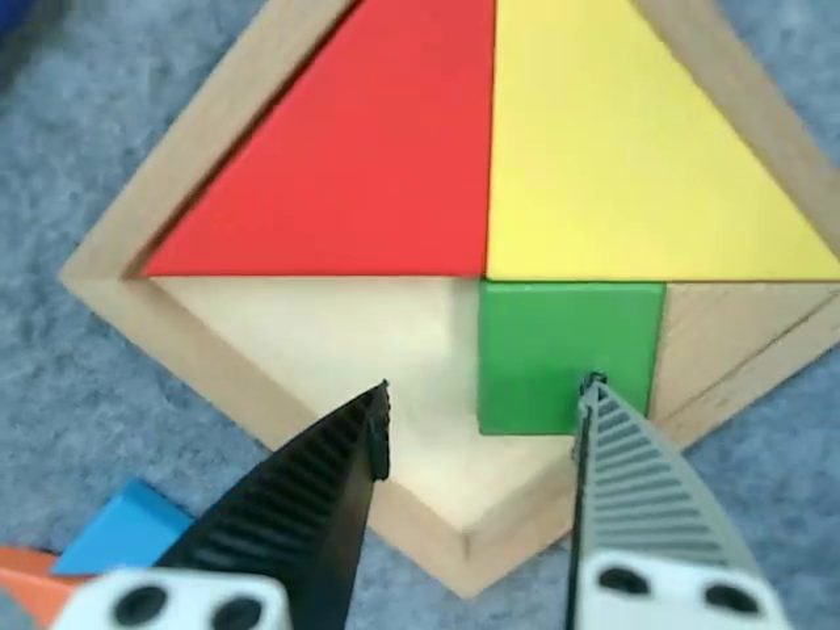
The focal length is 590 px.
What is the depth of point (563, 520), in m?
0.143
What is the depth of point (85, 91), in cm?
11.0
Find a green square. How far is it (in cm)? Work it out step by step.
Location: (546, 334)
Endpoints: (480, 357), (656, 359)
Size in pixels = sqrt((656 - 480)**2 + (359 - 357)**2) = 176 px
Actual size ~ 3.6 cm
Distance = focal length * actual size / size in pixels = 590 * 3.6 / 176 = 12.1 cm
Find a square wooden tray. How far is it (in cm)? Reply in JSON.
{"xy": [470, 504], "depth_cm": 14.4}
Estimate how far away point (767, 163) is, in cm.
10.8
